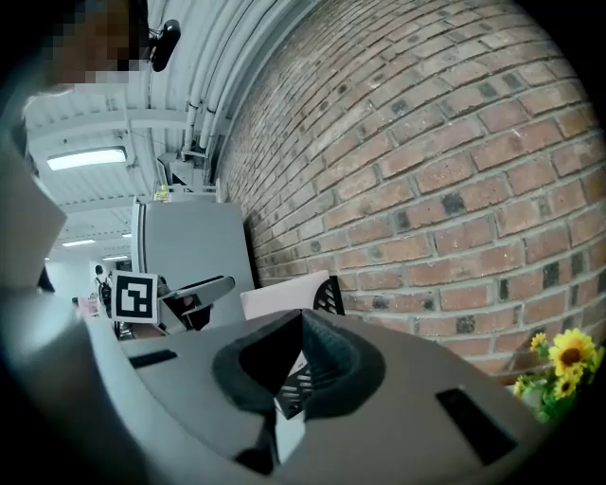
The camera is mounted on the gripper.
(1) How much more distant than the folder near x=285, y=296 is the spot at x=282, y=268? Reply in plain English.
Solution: Around 0.297 m deeper.
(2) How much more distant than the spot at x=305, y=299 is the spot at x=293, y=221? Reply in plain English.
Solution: Around 0.193 m deeper.
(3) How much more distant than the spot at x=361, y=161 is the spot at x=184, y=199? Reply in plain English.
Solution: Around 0.715 m deeper.
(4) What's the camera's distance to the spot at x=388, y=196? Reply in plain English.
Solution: About 0.270 m.
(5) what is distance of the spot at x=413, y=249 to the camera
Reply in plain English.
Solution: That's 0.244 m.
